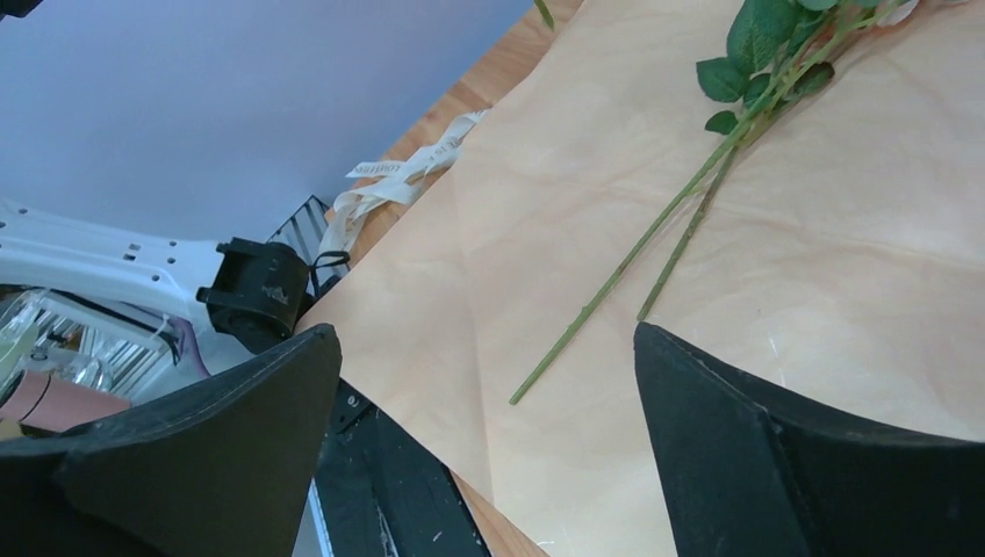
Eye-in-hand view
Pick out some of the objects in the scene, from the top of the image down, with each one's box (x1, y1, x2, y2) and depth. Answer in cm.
1. brown wrapping paper: [302, 0, 985, 557], 30.2 cm
2. white ribbon: [319, 110, 488, 253], 61.2 cm
3. pink cylindrical container: [0, 371, 131, 433], 62.5 cm

